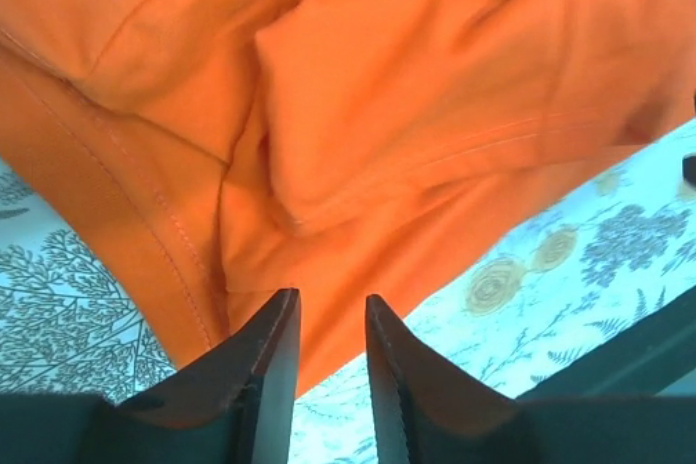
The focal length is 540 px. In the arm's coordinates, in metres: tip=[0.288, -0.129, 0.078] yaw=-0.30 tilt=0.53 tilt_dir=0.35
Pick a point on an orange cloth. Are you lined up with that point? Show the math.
Orange cloth: at (263, 97)
Going straight down, the gripper lands at: (272, 222)
Gap right in the picture ~ -0.001 m
Gap up in the picture ~ 0.045 m
Picture right, in the arm's axes = (cos(yaw), sin(yaw)) = (cos(-0.30), sin(-0.30)) = (0.955, -0.296)
Picture up, in the arm's axes = (-sin(yaw), cos(yaw)) = (0.296, 0.955)
Move = gap right * picture right + gap up * picture up = -0.001 * (0.955, -0.296) + 0.045 * (0.296, 0.955) = (0.012, 0.043) m
Goal = tip + move = (0.288, -0.129) + (0.012, 0.043) = (0.300, -0.086) m
Length of the move = sqrt(0.012**2 + 0.043**2) = 0.045 m
Lined up (within 0.02 m)? 0.045 >= 0.02, so no
